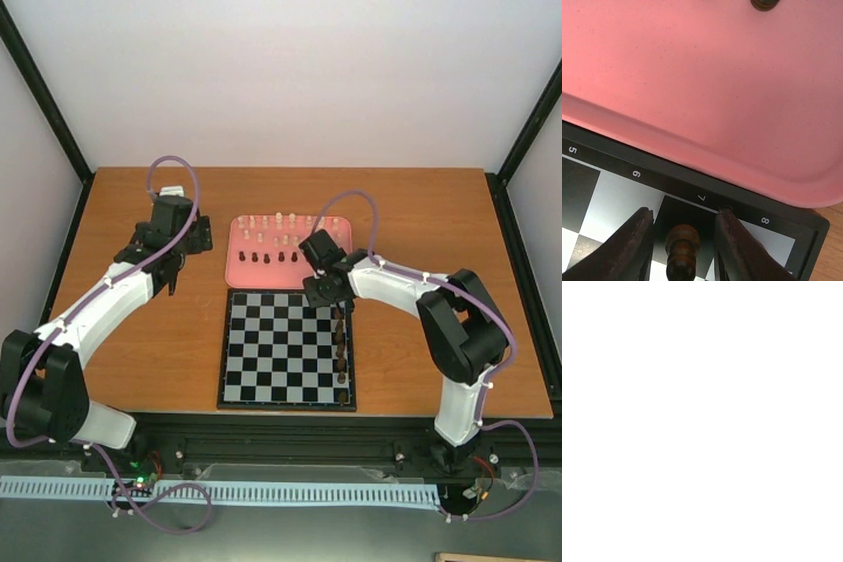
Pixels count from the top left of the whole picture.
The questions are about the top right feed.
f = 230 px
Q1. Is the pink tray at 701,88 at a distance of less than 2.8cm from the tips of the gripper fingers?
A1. No.

